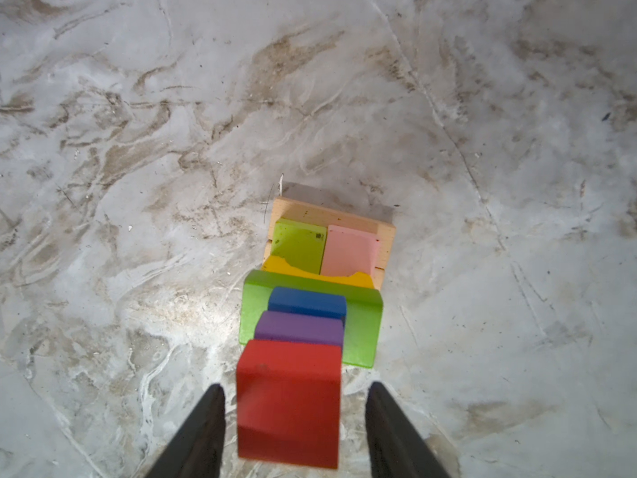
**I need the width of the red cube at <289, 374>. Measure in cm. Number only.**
2.9

